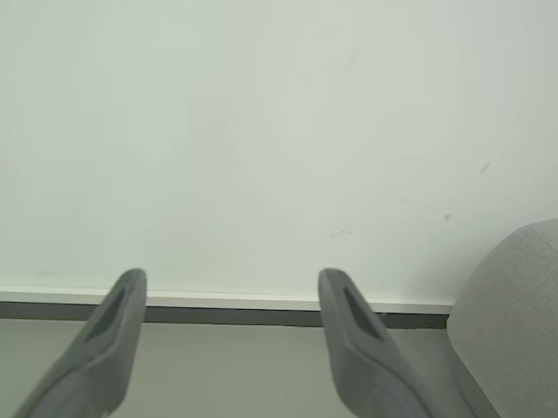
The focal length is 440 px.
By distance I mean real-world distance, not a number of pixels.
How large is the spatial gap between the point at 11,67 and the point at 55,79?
5.7 centimetres

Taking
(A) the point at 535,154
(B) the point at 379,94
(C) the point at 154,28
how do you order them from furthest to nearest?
(A) the point at 535,154 → (B) the point at 379,94 → (C) the point at 154,28

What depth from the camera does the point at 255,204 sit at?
695mm

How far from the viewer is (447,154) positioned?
28.50 inches

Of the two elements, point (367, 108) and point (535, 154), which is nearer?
point (367, 108)

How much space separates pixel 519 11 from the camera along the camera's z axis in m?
0.649

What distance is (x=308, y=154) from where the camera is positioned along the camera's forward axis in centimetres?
67.8

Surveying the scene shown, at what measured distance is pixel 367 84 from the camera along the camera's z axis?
65.2 centimetres

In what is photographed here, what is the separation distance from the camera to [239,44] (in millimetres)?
594

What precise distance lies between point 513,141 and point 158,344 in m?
0.673

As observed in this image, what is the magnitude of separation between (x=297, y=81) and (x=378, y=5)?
0.138 meters

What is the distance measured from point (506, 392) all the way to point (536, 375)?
0.179 feet

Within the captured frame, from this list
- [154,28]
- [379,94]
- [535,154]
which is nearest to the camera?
[154,28]

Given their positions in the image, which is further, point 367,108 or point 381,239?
point 381,239

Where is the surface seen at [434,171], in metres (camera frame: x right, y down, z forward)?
(0.248, -0.057, 0.732)

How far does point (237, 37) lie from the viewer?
59.0cm

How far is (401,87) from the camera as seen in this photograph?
0.663 meters

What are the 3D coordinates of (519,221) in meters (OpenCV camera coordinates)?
(0.423, 0.025, 0.803)

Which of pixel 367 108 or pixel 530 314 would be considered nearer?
pixel 530 314

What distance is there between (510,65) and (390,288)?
402mm

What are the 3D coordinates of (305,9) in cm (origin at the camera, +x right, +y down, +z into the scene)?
(3.3, -25.5, 59.4)

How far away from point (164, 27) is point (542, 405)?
0.667m

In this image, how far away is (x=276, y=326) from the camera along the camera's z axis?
32.09 inches
